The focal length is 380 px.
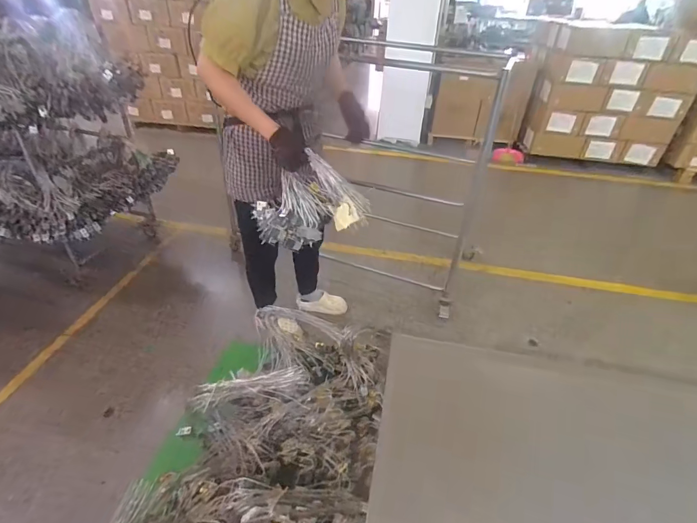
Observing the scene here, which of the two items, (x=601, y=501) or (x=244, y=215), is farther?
(x=244, y=215)

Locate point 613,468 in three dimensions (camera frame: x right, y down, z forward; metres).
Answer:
(0.531, 0.416, 0.760)

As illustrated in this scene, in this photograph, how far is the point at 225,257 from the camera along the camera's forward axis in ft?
6.893

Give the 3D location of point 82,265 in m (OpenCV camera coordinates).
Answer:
(-1.389, 0.022, 1.978)

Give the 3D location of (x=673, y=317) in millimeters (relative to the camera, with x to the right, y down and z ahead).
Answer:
(1550, 268, 1807)

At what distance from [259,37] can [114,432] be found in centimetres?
141.1

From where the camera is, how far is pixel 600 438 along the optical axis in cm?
78.8

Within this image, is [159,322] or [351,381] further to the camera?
[159,322]

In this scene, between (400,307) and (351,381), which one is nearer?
(351,381)

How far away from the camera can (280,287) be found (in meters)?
1.705

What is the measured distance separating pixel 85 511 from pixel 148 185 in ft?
4.730

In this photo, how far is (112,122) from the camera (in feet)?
5.955

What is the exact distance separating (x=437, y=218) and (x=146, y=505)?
6.031ft

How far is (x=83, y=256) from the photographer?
6.207 ft

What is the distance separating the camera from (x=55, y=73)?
147.0 centimetres

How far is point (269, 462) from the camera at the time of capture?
1.153 meters

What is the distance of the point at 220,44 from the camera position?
95.3 centimetres

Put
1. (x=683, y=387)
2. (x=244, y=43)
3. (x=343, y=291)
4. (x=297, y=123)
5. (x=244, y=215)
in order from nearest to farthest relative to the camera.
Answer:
(x=683, y=387) < (x=244, y=43) < (x=297, y=123) < (x=244, y=215) < (x=343, y=291)

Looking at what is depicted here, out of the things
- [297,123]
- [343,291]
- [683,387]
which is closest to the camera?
[683,387]

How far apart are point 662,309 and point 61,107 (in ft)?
9.271

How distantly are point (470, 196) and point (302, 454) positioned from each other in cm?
164.8

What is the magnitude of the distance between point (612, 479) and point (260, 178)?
3.882ft

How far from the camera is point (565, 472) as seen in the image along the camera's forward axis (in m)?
0.815
